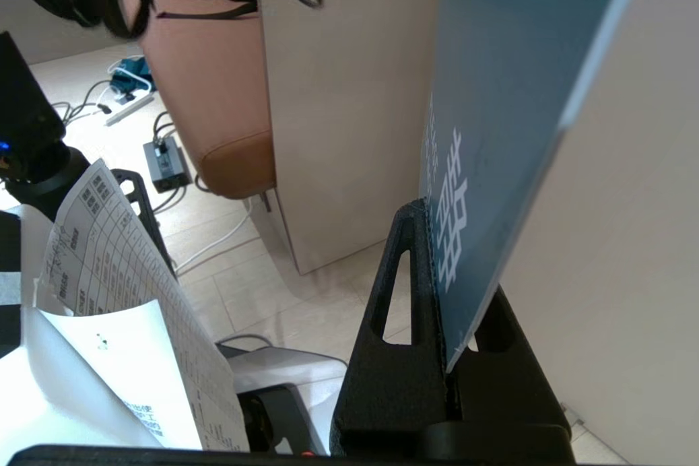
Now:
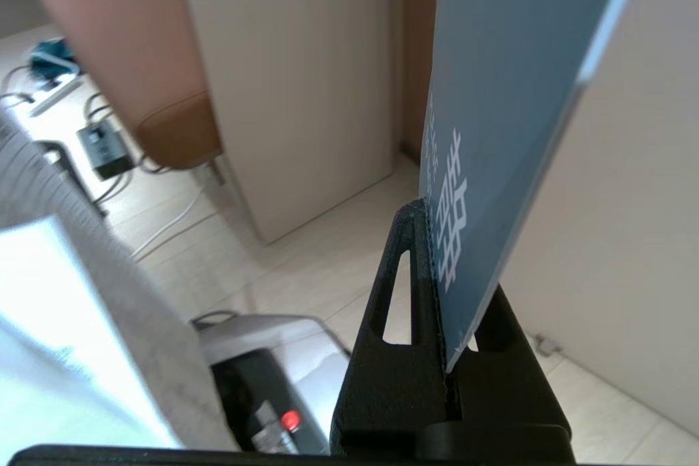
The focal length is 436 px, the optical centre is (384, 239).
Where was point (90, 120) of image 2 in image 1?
[157, 135]
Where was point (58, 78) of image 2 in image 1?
[133, 92]
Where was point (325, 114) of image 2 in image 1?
[375, 159]
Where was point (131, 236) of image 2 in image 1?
[178, 249]
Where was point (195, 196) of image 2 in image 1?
[242, 219]
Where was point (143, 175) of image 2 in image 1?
[196, 191]
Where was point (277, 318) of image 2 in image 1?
[304, 354]
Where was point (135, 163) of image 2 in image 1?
[190, 180]
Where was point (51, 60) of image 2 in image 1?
[130, 76]
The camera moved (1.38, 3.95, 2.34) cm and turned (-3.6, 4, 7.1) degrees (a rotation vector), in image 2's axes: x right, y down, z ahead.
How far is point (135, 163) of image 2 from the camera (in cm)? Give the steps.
In image 1: (190, 180)
Lens distortion: small
With the camera's turn undone = (190, 180) rotated by (3.6, -4, -7.1) degrees = (142, 177)
Disparity in y = 177 − 163 = 14 px
Pixels from centre = 177 − 239 = -62 px
Depth = (focal length × move down − pixels from centre × move ahead) ÷ disparity = (436 × 3.95 − (-62) × 2.34) ÷ 14 = (1722.2 − (-145.08)) ÷ 14 = 1867.28 ÷ 14 = 133.4 cm
